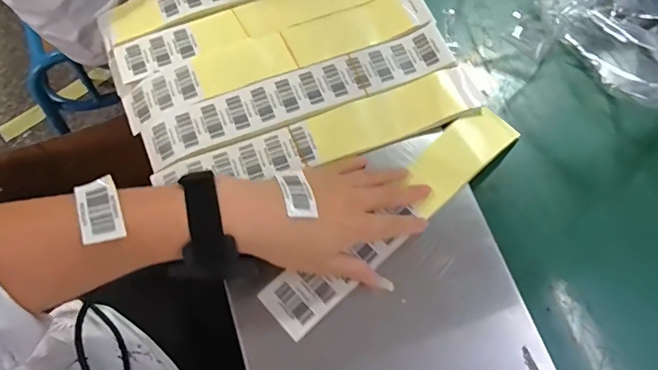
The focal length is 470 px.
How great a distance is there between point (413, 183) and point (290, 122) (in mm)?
131

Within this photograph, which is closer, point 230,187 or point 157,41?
point 230,187

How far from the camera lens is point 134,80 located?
47.4cm

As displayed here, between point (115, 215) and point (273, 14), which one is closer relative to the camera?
point (115, 215)

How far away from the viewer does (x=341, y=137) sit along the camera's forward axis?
454 millimetres

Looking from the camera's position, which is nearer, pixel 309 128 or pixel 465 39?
pixel 309 128

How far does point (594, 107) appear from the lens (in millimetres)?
510

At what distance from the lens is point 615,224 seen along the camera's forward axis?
0.467 metres

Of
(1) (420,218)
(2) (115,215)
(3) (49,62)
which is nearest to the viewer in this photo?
(2) (115,215)

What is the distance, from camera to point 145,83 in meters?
0.475

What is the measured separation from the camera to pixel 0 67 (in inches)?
51.11

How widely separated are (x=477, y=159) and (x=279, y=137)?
0.190m

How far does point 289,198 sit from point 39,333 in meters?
0.208

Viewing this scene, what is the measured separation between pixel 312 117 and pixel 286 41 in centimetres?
9.0

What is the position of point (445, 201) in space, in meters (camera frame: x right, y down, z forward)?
(0.108, 0.015, 0.438)

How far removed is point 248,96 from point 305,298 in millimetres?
202

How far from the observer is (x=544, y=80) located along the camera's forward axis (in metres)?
0.523

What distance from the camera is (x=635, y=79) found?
1.663ft

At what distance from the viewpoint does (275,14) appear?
499mm

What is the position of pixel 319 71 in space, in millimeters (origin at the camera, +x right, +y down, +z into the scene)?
(-9, -115, 475)

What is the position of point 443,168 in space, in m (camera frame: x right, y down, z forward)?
(0.109, -0.015, 0.447)

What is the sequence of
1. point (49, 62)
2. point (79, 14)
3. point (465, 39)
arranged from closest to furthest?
point (465, 39)
point (79, 14)
point (49, 62)

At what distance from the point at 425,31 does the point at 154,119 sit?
0.289 m
